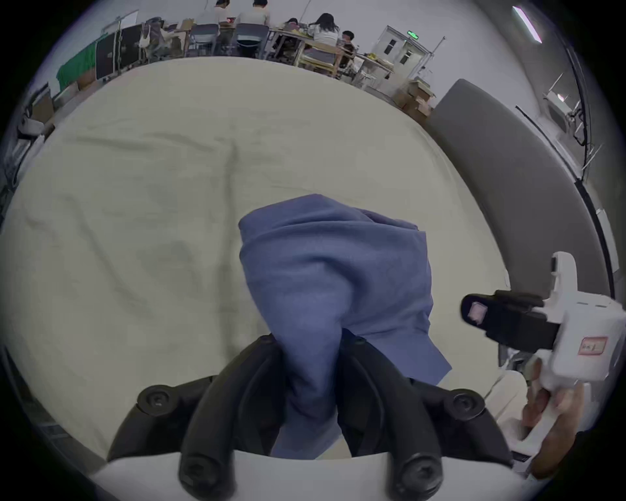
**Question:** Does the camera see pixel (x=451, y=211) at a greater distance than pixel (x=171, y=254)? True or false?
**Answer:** true

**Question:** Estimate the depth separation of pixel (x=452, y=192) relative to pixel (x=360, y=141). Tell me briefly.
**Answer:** Taking pixel (x=360, y=141) as the reference, pixel (x=452, y=192) is farther away by 11.3 cm.

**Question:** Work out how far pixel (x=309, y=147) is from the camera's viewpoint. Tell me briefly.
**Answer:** Looking through the camera, pixel (x=309, y=147) is about 31.7 cm away.

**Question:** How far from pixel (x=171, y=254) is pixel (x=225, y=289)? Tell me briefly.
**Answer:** Going straight from pixel (x=225, y=289) to pixel (x=171, y=254) covers 7.2 cm.

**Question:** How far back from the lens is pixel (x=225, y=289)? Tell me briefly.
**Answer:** The range from the camera to pixel (x=225, y=289) is 17.0 cm.

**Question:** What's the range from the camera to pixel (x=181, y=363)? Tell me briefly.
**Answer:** Relative to the camera, pixel (x=181, y=363) sits at a depth of 12.5 cm.

